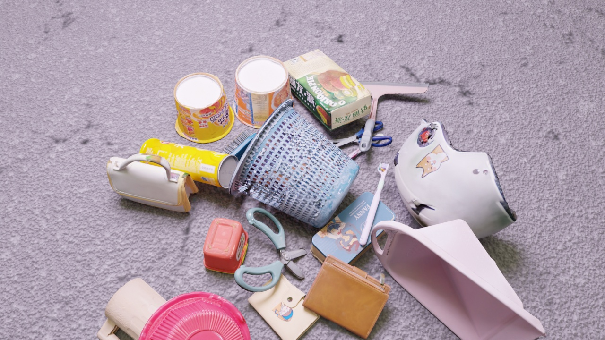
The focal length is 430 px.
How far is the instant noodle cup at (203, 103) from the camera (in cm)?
99.7
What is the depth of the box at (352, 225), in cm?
86.7
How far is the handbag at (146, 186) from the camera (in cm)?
85.1
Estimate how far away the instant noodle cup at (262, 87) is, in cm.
102.6
